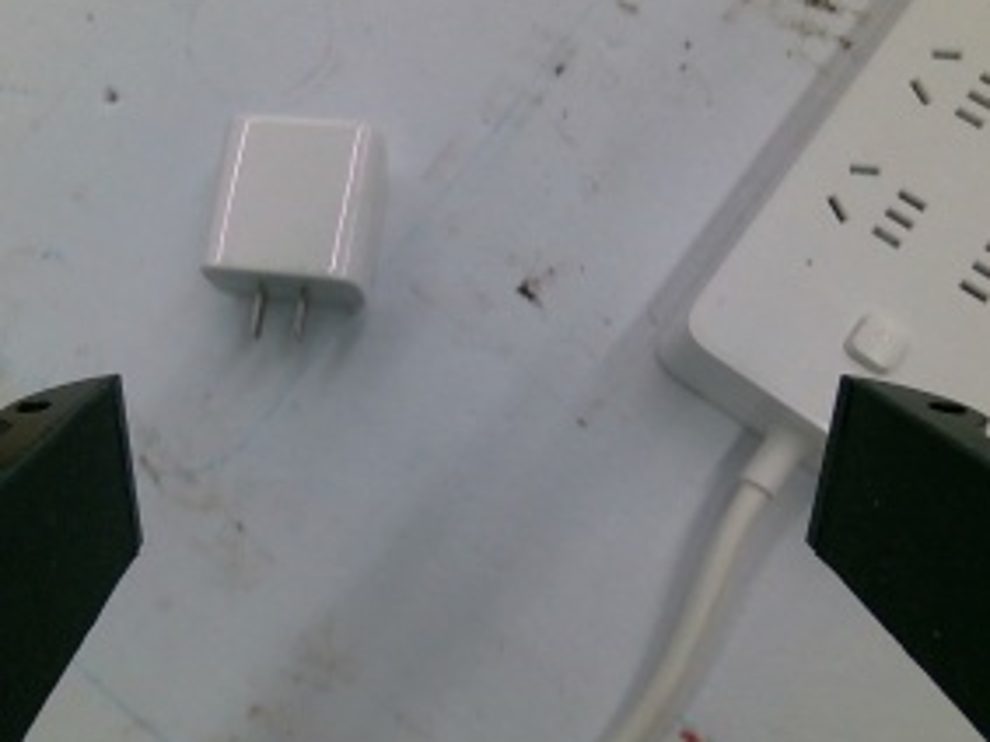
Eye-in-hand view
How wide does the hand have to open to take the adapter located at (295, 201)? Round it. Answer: 5 centimeters
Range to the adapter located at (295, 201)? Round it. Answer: 21 centimeters
